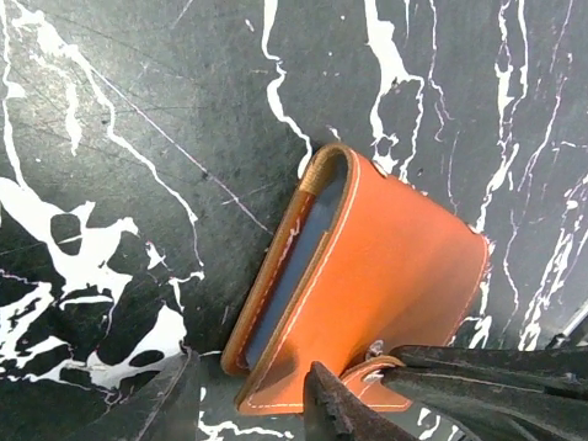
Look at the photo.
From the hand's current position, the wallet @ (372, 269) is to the right.
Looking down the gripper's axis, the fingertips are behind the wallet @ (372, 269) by 2 centimeters.
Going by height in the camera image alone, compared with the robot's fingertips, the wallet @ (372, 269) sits higher.
